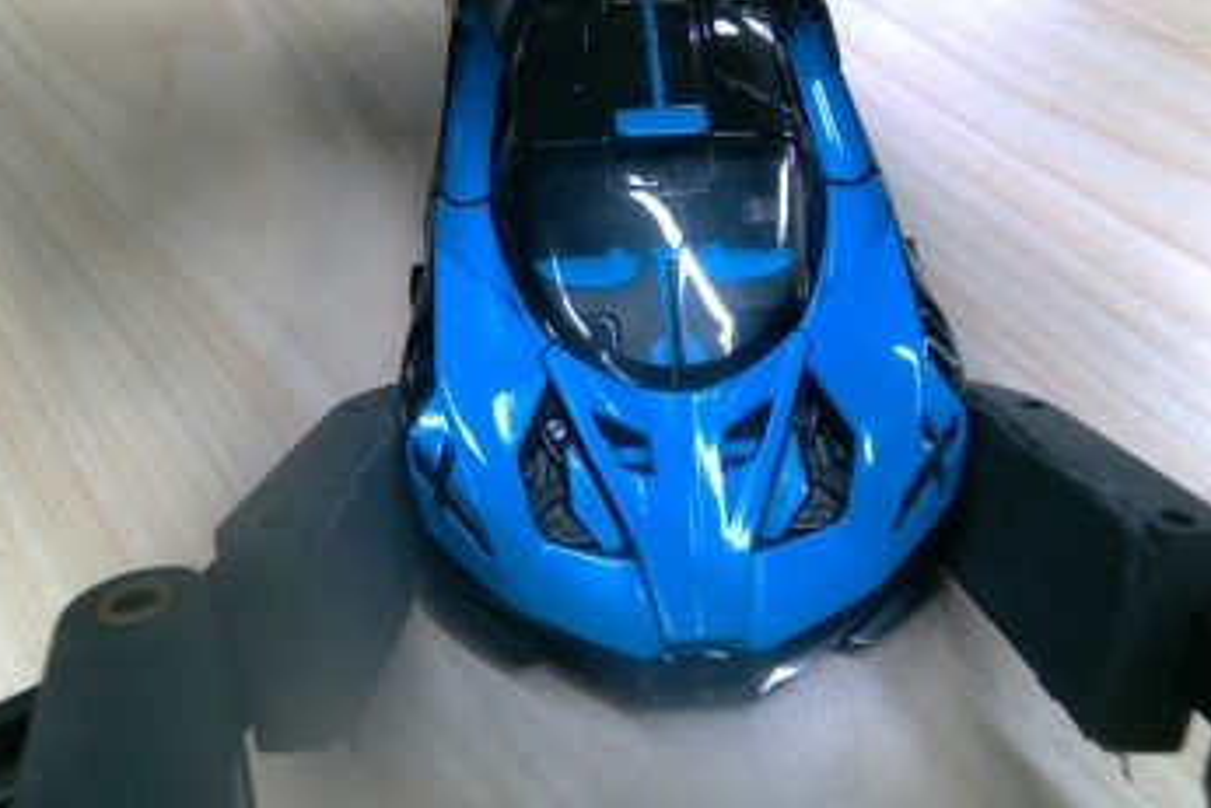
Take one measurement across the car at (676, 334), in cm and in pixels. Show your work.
True size ≈ 5.8 cm
Opposite edges: (411, 334), (950, 334)
Apparent size = 950 - 411 = 539 px
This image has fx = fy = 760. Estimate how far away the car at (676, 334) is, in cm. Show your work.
Distance from the camera = focal length · true size / apparent size = 760 · 5.8 / 539 = 8.2 cm
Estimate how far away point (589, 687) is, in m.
0.095
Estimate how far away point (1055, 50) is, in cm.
15.5
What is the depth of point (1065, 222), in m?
0.132
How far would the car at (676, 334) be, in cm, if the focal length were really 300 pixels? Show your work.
Distance from the camera = focal length · true size / apparent size = 300 · 5.8 / 539 = 3.2 cm
